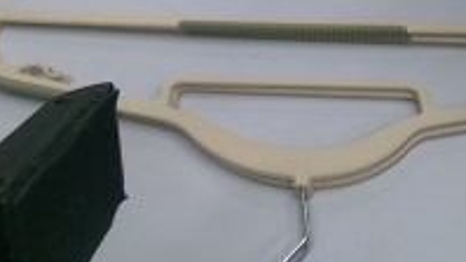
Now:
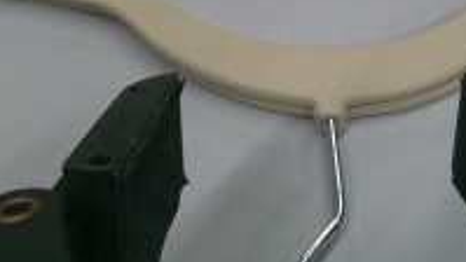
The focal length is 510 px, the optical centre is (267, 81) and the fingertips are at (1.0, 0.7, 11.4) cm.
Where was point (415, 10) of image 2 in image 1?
[355, 126]
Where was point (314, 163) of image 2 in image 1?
[292, 214]
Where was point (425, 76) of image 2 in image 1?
[358, 164]
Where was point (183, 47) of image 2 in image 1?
[217, 147]
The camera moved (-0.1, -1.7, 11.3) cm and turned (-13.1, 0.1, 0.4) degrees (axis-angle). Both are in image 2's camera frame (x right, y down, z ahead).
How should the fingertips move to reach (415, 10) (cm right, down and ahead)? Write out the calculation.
Match in image 1: (355, 126)
Lens distortion: small
Corrected for the turn = (355, 126) rotated by (13.1, -0.1, -0.4) degrees = (355, 8)
Disparity in x = 355 - 415 = -60 px
Pixels from centre = 355 - 267 = 88 px
Depth = (focal length × move right - pixels from centre × move ahead) / disparity = (510 × (-0.1) - 88 × 11.3) / (-60) = (-51 - 994.4) / (-60) = -1045.4 / (-60) = 17.4 cm
Right of the camera = (x - centre x) × depth / focal length = (415 - 267) × 17.4 / 510 = 5.0 cm
Down from the camera = (y - centre y) × depth / focal length = (10 - 81) × 17.4 / 510 = -2.4 cm
Offset = (right, down, depth) - fingertips = (5.0, -2.4, 17.4) - (1.0, 0.7, 11.4) = (4.0, -3.1, 6.0) cm
Between the fingers? no
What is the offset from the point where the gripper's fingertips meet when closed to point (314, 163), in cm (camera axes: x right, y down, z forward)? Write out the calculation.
Match in image 1: (292, 214)
Lens distortion: small
Corrected for the turn = (292, 214) rotated by (13.1, -0.1, -0.4) degrees = (291, 94)
Disparity in y = 94 - 163 = -69 px
Pixels from centre = 94 - 81 = 13 px
Depth = (focal length × move down - pixels from centre × move ahead) / disparity = (510 × (-1.7) - 13 × 11.3) / (-69) = (-867 - 146.9) / (-69) = -1013.9 / (-69) = 14.7 cm
Right of the camera = (x - centre x) × depth / focal length = (314 - 267) × 14.7 / 510 = 1.4 cm
Down from the camera = (y - centre y) × depth / focal length = (163 - 81) × 14.7 / 510 = 2.4 cm
Offset = (right, down, depth) - fingertips = (1.4, 2.4, 14.7) - (1.0, 0.7, 11.4) = (0.4, 1.7, 3.3) cm
Between the fingers? no
